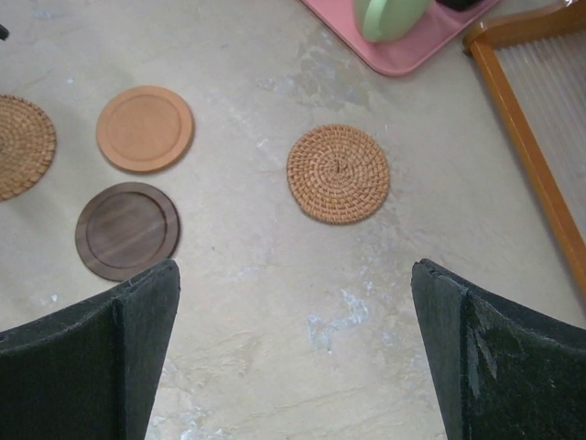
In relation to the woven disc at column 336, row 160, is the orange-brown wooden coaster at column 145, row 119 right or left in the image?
left
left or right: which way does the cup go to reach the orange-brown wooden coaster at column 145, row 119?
left
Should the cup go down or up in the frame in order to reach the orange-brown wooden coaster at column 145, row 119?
down
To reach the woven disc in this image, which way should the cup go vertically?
down
